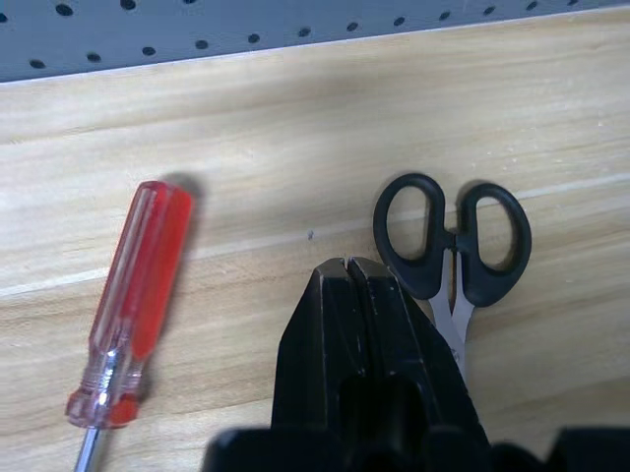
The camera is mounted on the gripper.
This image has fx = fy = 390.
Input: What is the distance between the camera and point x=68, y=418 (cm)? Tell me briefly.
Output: Approximately 12.8 cm.
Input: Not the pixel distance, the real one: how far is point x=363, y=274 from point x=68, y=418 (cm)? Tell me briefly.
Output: Somewhere around 11.6 cm.
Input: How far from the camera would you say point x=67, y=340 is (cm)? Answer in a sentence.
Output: That's 14.6 cm.
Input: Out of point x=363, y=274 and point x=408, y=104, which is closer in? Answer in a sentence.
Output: The closer one is point x=363, y=274.
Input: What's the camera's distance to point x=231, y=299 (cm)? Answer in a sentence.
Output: Its depth is about 15.3 cm.
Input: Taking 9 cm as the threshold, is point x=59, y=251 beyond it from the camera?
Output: Yes.
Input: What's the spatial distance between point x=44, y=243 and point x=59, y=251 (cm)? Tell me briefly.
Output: About 0.7 cm.
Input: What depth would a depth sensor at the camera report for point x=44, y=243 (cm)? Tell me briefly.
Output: Depth: 15.7 cm.
